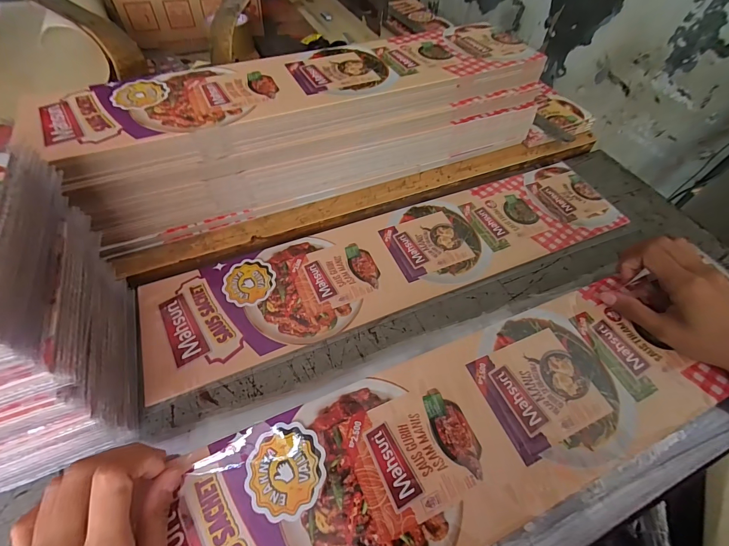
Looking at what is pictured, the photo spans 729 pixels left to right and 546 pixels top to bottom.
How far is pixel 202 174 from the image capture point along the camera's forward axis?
329mm

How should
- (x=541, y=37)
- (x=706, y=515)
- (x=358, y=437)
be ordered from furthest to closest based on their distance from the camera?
(x=541, y=37)
(x=706, y=515)
(x=358, y=437)

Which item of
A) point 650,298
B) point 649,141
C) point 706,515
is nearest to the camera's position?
point 650,298

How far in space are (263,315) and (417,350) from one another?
0.150m

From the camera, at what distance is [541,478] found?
0.751 ft

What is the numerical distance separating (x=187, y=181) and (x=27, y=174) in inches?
5.14

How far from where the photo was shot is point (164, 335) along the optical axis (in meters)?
0.311

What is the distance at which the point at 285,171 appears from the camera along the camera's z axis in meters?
0.364

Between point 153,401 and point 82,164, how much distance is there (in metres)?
0.205

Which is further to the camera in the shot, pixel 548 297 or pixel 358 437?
pixel 548 297

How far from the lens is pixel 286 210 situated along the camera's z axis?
401 mm

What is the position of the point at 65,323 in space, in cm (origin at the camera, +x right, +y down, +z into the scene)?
(-18.7, 3.2, 21.0)

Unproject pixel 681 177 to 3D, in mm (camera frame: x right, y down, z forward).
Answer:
(720, -216, 763)

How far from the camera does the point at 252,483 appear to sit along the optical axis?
0.729 feet

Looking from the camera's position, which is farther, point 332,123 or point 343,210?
point 343,210

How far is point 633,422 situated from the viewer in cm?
25.4

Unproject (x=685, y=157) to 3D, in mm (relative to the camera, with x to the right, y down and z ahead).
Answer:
(730, -262, 765)

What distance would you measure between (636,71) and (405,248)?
85.6 cm

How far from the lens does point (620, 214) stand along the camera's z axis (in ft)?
1.359

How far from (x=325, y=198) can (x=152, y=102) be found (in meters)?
0.194

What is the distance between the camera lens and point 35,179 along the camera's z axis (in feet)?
0.695

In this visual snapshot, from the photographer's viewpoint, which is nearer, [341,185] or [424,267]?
[424,267]

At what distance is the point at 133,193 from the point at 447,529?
0.375 metres
